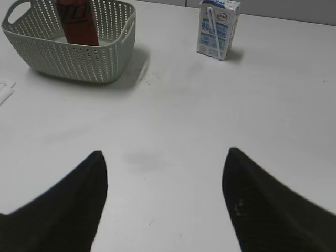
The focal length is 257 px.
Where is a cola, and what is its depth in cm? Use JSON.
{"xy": [77, 23], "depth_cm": 41.4}
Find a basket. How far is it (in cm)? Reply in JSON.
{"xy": [79, 59], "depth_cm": 39.6}
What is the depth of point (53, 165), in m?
0.351
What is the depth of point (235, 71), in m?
0.493
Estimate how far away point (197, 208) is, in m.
0.318
